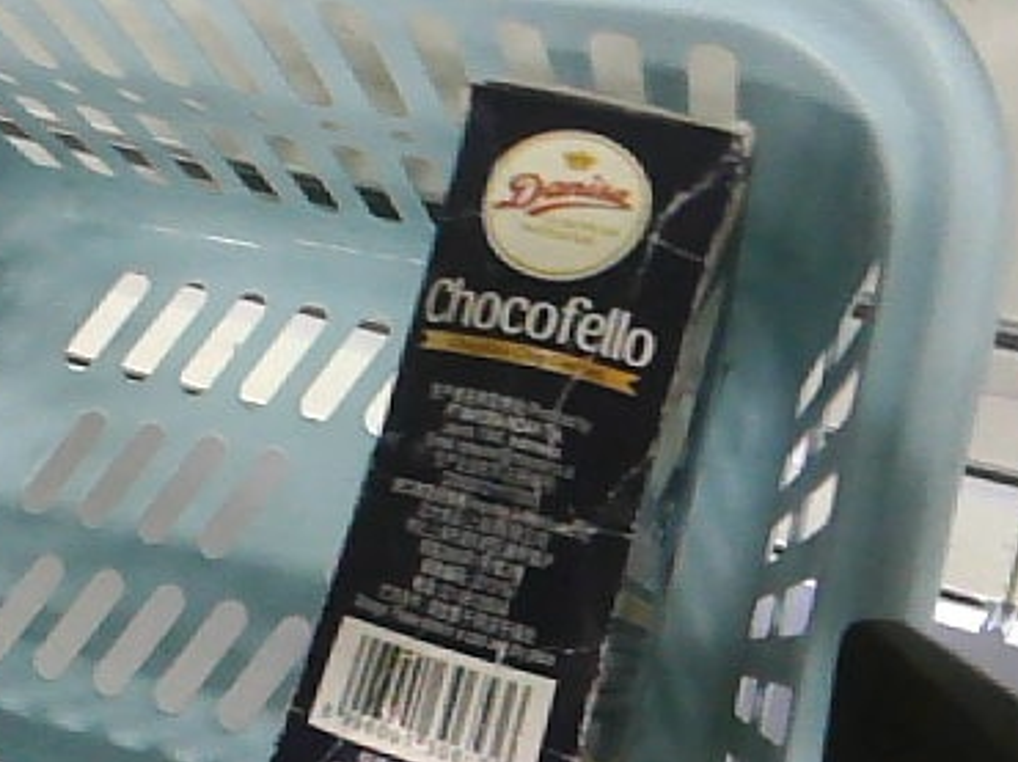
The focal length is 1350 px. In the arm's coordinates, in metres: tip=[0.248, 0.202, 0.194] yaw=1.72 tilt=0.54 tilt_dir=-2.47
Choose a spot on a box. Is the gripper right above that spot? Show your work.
Box: pixel (524, 518)
Spot straight below the gripper: (513, 669)
Offset right in the picture ~ 0.002 m
Offset up in the picture ~ 0.019 m
Picture right, in the arm's axes = (cos(yaw), sin(yaw)) = (cos(1.72), sin(1.72)) = (-0.149, 0.989)
Picture up, in the arm's axes = (-sin(yaw), cos(yaw)) = (-0.989, -0.149)
Move = offset right * picture right + offset up * picture up = 0.002 * (-0.149, 0.989) + 0.019 * (-0.989, -0.149) = (-0.019, -0.001) m
Target = tip + move = (0.248, 0.202) + (-0.019, -0.001) = (0.229, 0.201) m
Distance to move = sqrt((-0.019)**2 + (-0.001)**2) = 0.019 m
Lined up (within 0.02 m)? 0.019 < 0.02, so yes
